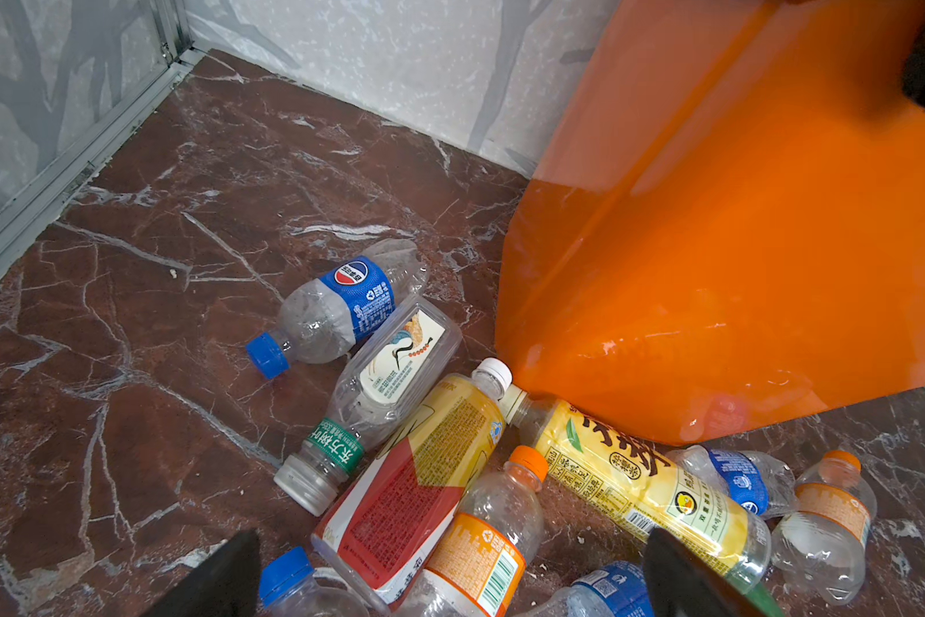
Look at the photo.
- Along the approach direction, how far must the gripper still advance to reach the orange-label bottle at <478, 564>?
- 9.4 cm.
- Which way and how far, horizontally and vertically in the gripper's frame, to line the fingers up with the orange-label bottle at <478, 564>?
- 1.9 cm to the right, 14.1 cm down.
